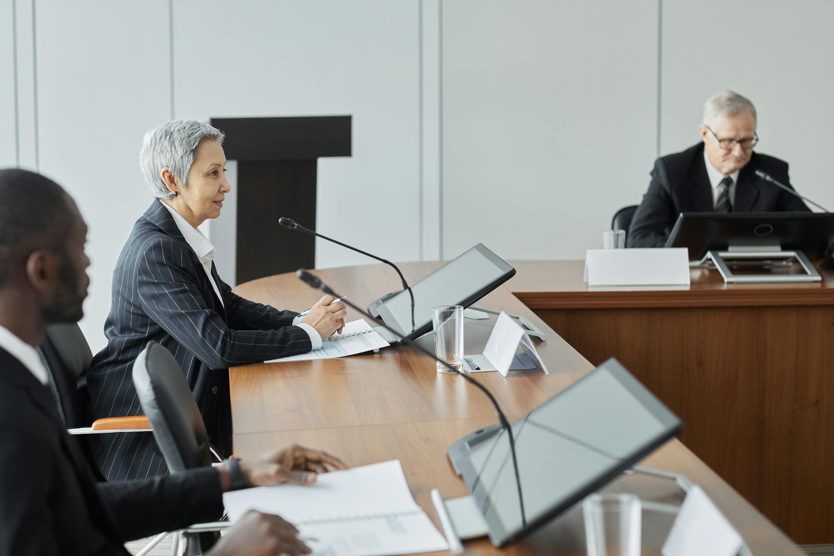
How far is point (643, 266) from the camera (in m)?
4.95
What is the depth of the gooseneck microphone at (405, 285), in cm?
453.0
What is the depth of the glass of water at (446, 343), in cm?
426.1
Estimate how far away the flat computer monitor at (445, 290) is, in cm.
450.5
